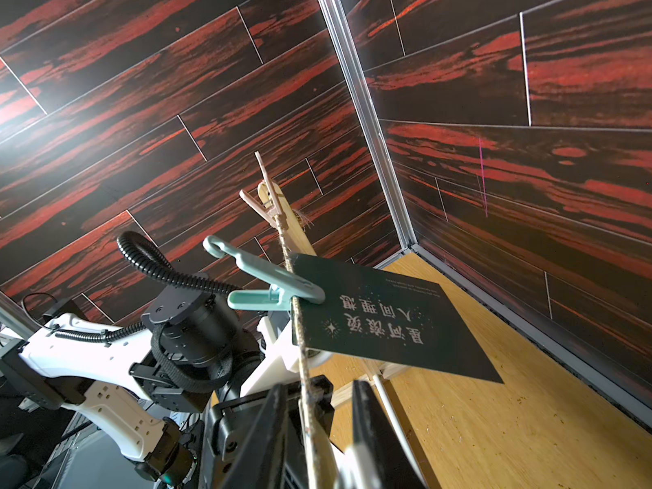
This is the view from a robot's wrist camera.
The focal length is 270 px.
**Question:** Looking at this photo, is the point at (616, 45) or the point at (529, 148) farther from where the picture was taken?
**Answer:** the point at (529, 148)

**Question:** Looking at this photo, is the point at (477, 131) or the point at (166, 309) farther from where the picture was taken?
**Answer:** the point at (477, 131)

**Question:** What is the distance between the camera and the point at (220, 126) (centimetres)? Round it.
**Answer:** 67 cm

